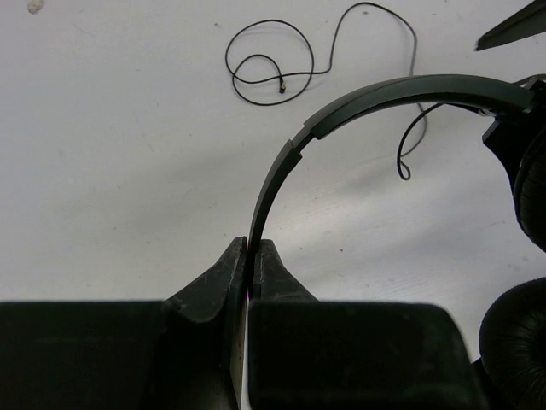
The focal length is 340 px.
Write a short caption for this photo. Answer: Gripper at a headset's curved band
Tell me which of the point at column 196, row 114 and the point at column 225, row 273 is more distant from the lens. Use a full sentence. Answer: Comparing the point at column 196, row 114 with the point at column 225, row 273, the object at greater depth is the point at column 196, row 114.
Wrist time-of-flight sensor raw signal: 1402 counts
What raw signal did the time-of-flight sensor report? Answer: 1402 counts
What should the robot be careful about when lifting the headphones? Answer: Avoid snagging the loose cable
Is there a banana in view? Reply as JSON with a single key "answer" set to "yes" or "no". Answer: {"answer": "no"}
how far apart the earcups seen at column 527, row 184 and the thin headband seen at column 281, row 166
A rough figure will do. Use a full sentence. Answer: The earcups seen at column 527, row 184 and the thin headband seen at column 281, row 166 sit about 8 cm from each other.
